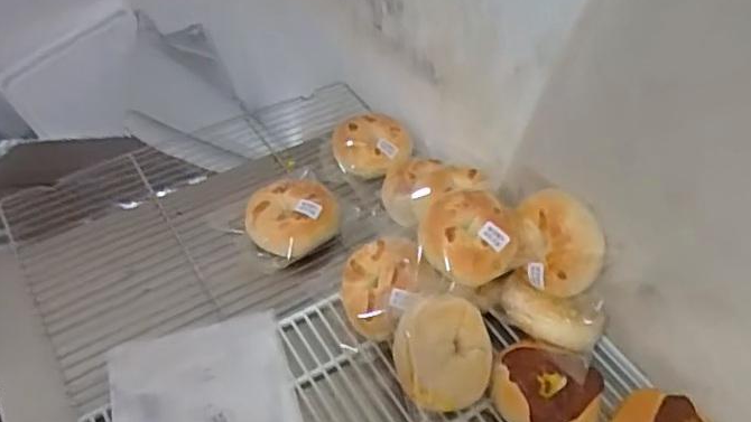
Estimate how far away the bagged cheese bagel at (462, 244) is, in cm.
72.8
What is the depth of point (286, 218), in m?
0.817
